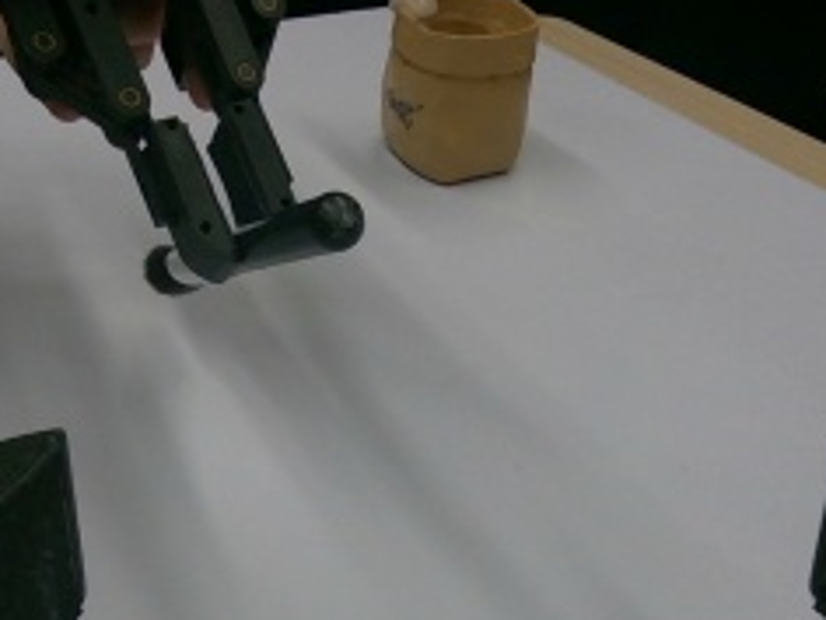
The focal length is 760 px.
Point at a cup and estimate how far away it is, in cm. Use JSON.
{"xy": [456, 85], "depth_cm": 37.1}
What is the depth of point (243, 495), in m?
0.250
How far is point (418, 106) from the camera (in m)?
0.386
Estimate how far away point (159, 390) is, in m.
0.285
